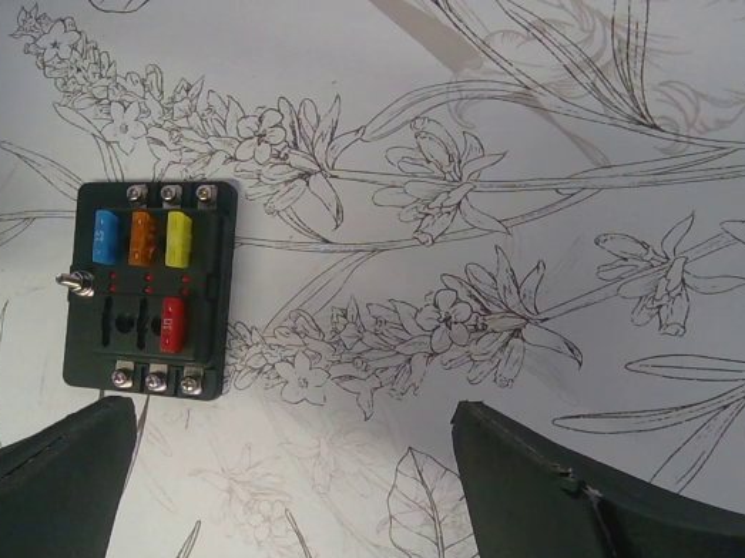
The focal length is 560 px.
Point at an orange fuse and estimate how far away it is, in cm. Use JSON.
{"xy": [144, 224], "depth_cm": 19.9}
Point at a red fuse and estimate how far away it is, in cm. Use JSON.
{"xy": [173, 306], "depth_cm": 19.5}
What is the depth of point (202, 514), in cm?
22.1
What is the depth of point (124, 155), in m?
0.235
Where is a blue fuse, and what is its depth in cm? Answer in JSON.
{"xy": [106, 242], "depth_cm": 20.4}
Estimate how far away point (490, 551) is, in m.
0.123
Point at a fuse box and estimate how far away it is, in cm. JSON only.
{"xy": [147, 281], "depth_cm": 20.8}
